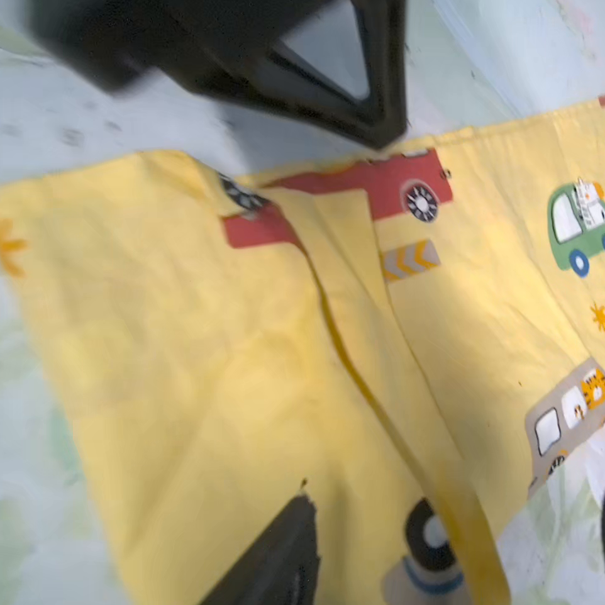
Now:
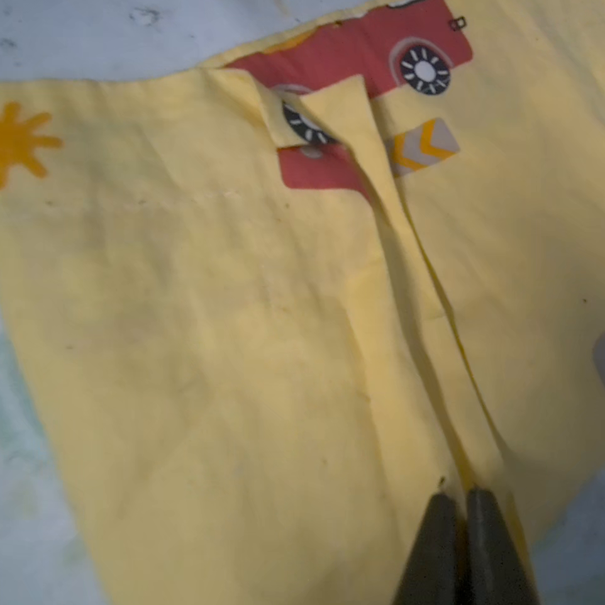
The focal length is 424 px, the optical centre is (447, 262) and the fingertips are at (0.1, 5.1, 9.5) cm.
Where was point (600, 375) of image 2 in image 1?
[528, 437]
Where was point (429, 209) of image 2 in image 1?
[420, 305]
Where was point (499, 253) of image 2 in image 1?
[464, 343]
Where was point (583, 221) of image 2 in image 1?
[515, 327]
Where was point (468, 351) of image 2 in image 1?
[446, 413]
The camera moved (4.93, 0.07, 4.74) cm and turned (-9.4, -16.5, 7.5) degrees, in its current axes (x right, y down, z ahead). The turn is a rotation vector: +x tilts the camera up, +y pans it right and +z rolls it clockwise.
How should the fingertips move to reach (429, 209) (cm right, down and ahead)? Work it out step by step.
In image 1: (420, 305)
Lens distortion: small
Corrected for the turn = (420, 305) rotated by (9.4, 16.5, -7.5) degrees = (545, 230)
Shift in x = 545 − 429 = 116 px
Pixels from centre = 545 − 447 = 98 px
Depth = (focal length × move right − pixels from centre × move ahead) / shift = (424 × 4.93 − 98 × 4.74) / 116 = (2090.32 − 464.52) / 116 = 1625.8 / 116 = 14.0 cm
Right of the camera ≈ -0.6 cm
Down from the camera ≈ -1.6 cm
Offset = (right, down, depth) − fingertips = (-0.6, -1.6, 14.0) − (0.1, 5.1, 9.5) = (-0.7, -6.7, 4.5) cm
Is that point where the fingertips would close? no
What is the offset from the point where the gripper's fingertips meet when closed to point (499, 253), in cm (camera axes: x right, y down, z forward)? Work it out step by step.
In image 1: (464, 343)
Lens distortion: small
Corrected for the turn = (464, 343) rotated by (9.4, 16.5, -7.5) degrees = (596, 264)
Shift in x = 596 − 499 = 97 px
Pixels from centre = 596 − 447 = 149 px
Depth = (focal length × move right − pixels from centre × move ahead) / shift = (424 × 4.93 − 149 × 4.74) / 97 = (2090.32 − 706.26) / 97 = 1384.06 / 97 = 14.3 cm
Right of the camera = (x − centre x) × depth / focal length = (499 − 447) × 14.3 / 424 = 1.8 cm
Down from the camera = (y − centre y) × depth / focal length = (253 − 262) × 14.3 / 424 = -0.3 cm
Offset = (right, down, depth) − fingertips = (1.8, -0.3, 14.3) − (0.1, 5.1, 9.5) = (1.7, -5.4, 4.8) cm
Is that point where the fingertips would close? no
